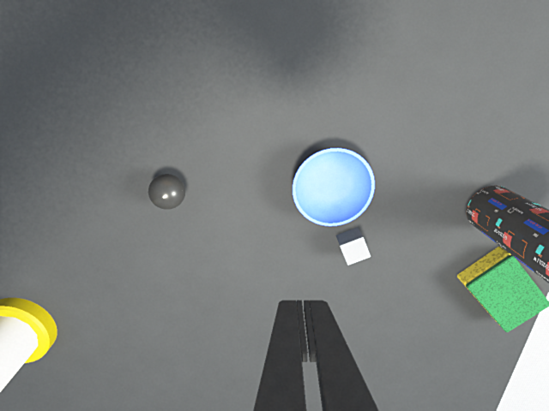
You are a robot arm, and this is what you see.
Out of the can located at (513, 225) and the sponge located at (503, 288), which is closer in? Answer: can
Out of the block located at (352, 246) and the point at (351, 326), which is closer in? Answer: block located at (352, 246)
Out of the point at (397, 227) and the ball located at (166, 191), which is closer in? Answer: ball located at (166, 191)
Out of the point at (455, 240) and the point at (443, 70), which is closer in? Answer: point at (443, 70)
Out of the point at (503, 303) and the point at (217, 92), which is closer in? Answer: point at (217, 92)
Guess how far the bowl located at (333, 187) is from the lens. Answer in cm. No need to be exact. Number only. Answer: 38
